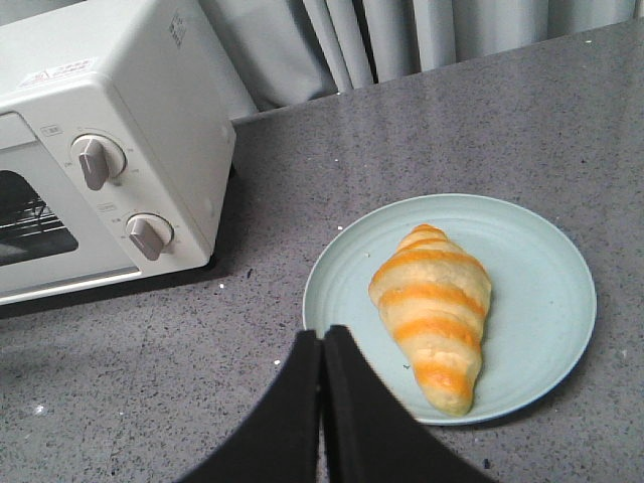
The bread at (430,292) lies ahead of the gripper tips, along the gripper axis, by 0.191 meters.
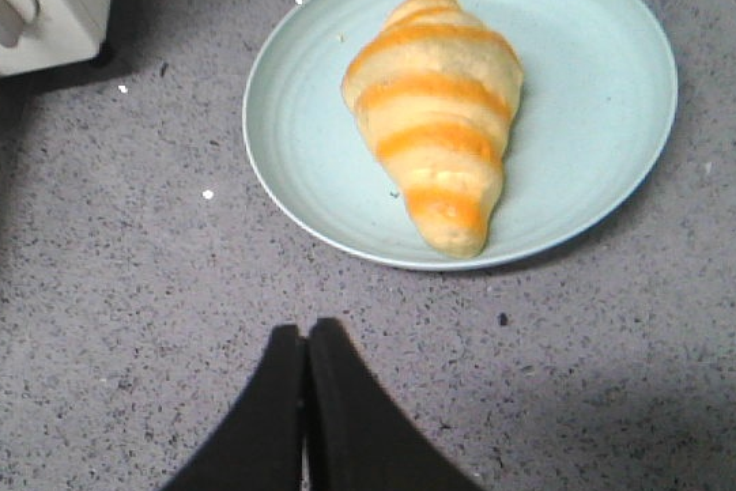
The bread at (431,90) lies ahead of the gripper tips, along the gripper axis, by 0.189 meters.
